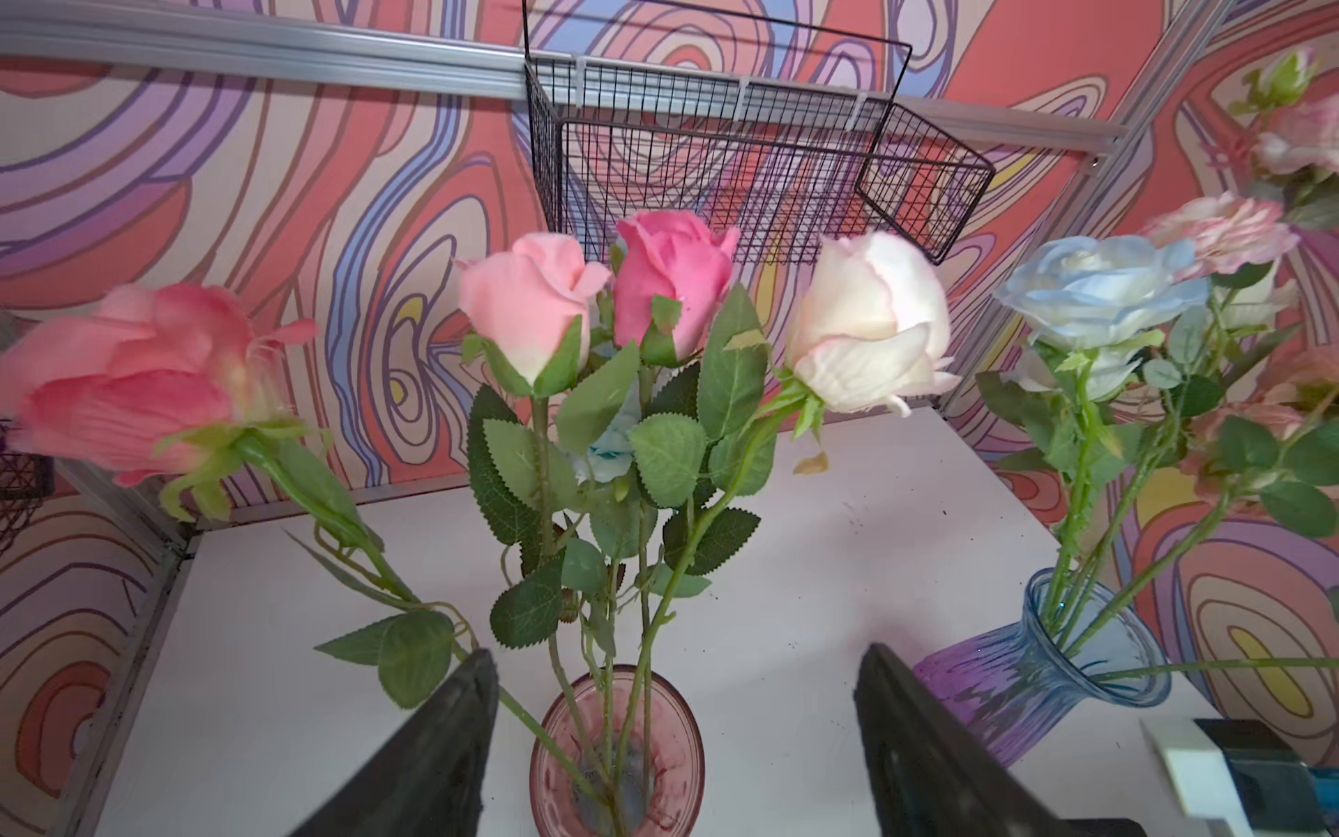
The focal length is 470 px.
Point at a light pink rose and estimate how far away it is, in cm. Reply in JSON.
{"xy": [532, 286], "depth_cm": 15.6}
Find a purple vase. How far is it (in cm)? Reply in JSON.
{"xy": [1001, 678], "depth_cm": 41.7}
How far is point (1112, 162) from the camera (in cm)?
64.1
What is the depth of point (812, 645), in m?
0.55
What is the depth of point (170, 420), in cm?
15.9
